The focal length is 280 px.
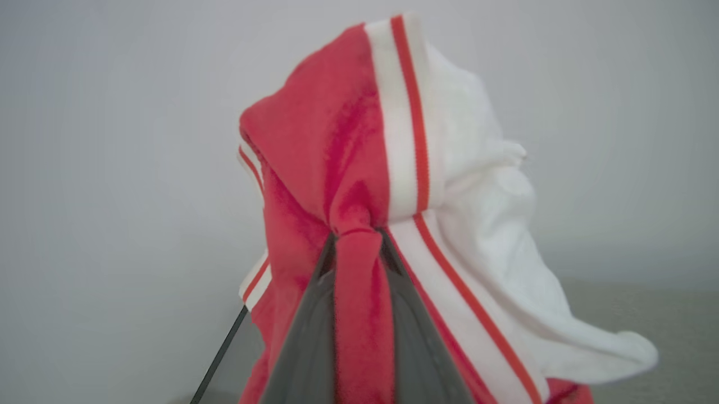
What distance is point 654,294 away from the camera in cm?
36.2
